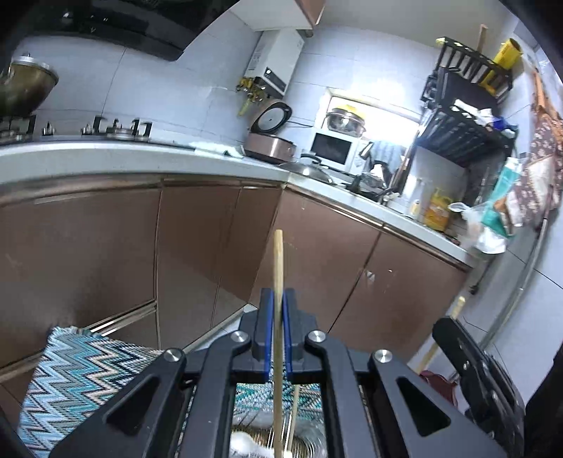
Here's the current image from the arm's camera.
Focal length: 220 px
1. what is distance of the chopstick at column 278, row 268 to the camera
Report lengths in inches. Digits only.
4.8
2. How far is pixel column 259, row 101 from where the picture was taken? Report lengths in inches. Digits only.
48.5
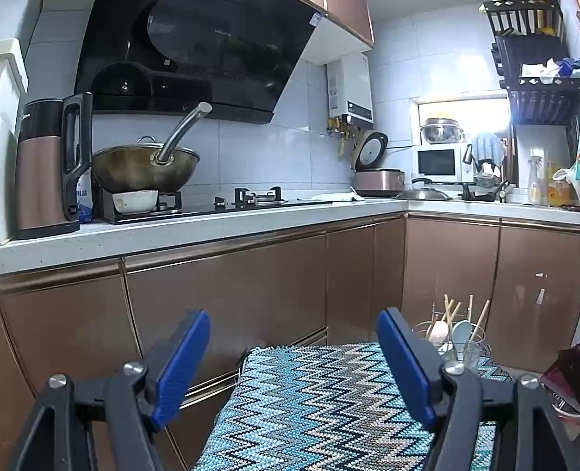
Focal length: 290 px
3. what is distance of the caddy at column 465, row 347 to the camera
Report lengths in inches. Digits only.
16.3
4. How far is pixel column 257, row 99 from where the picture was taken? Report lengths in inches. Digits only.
45.0
